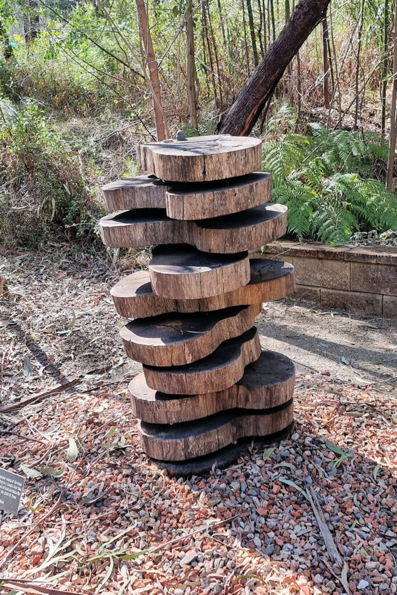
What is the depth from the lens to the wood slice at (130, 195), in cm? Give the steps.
Edges: (101, 192), (168, 189)
Real size across the view ≈ 32.3 cm
Size in pixels = √((168 - 101)² + (192 - 189)²) = 67 px
Focal length ≈ 530 px
Distance from the camera = focal length × real size / size in pixels = 530 × 32.3 / 67 = 255.5 cm
